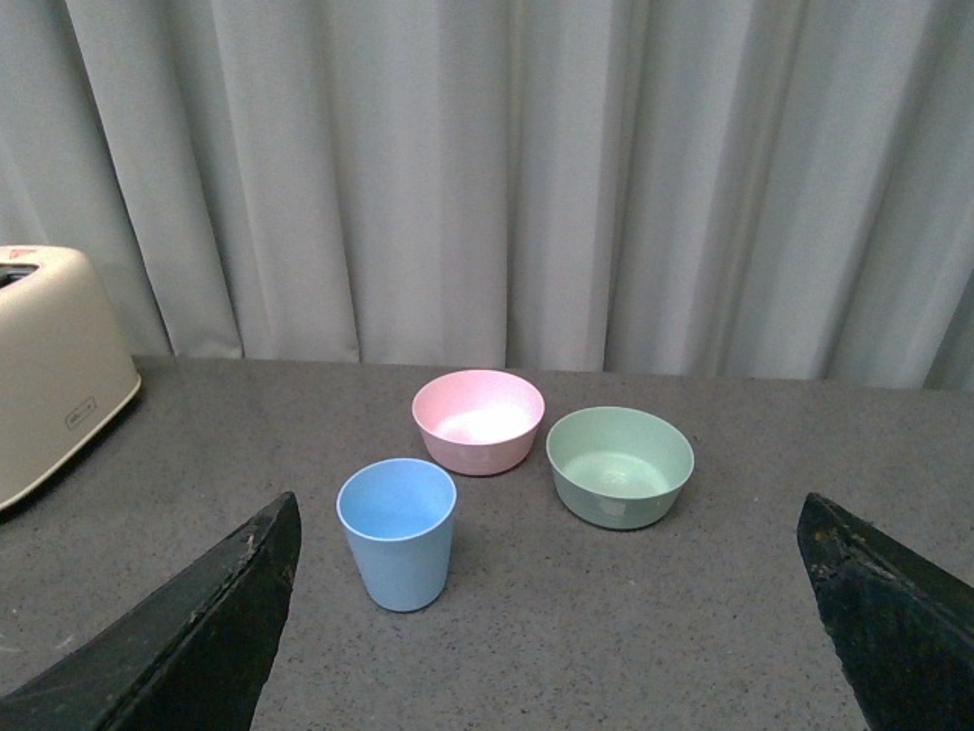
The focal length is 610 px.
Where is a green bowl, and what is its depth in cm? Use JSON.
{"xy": [620, 460], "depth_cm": 54.5}
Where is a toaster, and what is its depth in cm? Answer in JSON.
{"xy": [69, 376], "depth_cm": 54.3}
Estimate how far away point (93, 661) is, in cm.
6.3
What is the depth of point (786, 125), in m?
0.599
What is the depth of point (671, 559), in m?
0.456
